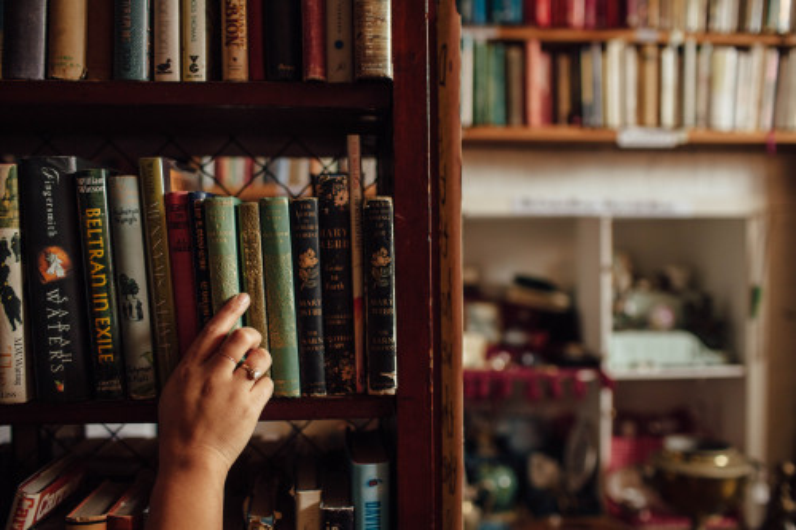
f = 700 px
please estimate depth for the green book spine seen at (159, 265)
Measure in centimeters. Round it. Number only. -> 64
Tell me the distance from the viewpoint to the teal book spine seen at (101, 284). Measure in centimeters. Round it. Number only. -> 63
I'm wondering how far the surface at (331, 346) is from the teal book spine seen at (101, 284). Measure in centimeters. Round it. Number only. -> 22
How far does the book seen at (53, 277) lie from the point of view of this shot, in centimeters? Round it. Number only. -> 63
